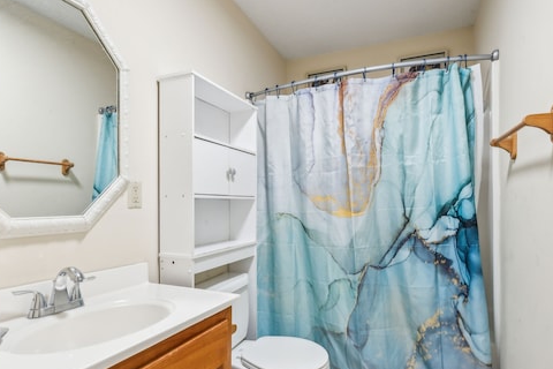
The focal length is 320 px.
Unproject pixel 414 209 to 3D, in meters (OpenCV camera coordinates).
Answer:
(0.75, 0.14, 1.66)

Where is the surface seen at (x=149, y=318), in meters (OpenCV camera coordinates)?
(-0.44, 0.47, 1.09)

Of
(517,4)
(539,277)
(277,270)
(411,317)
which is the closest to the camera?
(539,277)

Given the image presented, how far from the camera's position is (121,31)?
4.46 ft

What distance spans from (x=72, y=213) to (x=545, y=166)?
1.62m

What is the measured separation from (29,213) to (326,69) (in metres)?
2.30

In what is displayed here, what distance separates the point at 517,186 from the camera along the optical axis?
4.08ft

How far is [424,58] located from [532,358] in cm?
206

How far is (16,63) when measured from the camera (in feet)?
3.46

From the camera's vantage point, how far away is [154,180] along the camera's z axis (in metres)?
1.45

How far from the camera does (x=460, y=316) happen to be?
1.51 meters

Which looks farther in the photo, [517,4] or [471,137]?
[471,137]

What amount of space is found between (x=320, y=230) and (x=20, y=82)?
4.75 ft

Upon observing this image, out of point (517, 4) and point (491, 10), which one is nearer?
point (517, 4)

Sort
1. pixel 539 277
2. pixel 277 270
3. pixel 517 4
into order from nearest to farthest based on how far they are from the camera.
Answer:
1. pixel 539 277
2. pixel 517 4
3. pixel 277 270

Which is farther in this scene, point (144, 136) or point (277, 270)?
point (277, 270)

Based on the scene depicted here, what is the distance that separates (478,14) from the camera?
6.75ft

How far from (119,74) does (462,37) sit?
2.27 m

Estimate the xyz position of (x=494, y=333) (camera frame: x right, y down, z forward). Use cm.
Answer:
(115, 78, 153)

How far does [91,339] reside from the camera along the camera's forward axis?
3.36 ft

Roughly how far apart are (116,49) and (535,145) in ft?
5.29

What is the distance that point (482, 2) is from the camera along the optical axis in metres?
1.95

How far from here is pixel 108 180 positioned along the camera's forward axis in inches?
50.0
